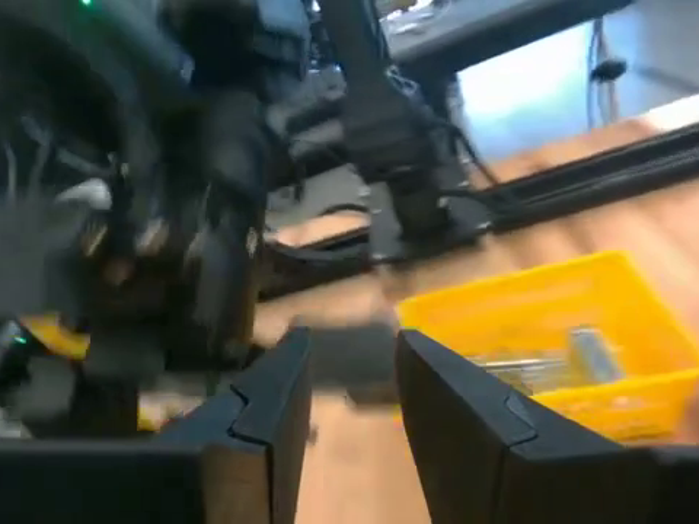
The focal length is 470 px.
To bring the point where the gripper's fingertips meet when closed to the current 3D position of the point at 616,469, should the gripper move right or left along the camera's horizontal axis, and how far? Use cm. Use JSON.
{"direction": "right", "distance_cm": 1.9}

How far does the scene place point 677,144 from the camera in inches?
19.13

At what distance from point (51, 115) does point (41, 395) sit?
95 mm

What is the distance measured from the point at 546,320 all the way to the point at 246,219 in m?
0.248

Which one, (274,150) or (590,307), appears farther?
(590,307)

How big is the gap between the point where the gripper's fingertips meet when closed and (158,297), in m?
0.075

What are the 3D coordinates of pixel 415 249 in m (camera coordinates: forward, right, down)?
(0.482, 0.066, -0.012)

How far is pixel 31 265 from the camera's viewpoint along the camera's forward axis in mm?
123

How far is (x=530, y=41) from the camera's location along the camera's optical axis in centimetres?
74.7

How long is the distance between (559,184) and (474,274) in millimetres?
147

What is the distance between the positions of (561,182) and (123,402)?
471 mm

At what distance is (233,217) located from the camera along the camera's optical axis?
0.174 m

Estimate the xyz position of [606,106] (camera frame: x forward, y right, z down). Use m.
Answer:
(1.010, 0.529, -0.320)

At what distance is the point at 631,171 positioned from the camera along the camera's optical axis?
474 mm

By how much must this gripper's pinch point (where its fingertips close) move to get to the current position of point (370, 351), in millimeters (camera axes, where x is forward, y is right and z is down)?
(21, 2, 5)

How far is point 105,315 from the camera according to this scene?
0.146 m

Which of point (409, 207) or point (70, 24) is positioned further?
point (409, 207)

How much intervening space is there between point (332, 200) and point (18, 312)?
607 mm

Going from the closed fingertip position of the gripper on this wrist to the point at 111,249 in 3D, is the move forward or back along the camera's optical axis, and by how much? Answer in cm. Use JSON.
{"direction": "forward", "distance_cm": 1.9}

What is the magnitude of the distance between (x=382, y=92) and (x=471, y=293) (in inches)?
7.66

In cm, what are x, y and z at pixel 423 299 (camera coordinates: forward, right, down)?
(34.7, 5.3, 2.7)

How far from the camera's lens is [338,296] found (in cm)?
49.7

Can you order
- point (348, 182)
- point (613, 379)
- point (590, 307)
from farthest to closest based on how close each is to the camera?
1. point (348, 182)
2. point (590, 307)
3. point (613, 379)

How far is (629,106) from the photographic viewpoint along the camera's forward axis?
2.613m

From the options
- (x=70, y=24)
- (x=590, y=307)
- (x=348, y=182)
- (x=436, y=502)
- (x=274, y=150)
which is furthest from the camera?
(x=348, y=182)

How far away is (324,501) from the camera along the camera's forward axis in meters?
0.302
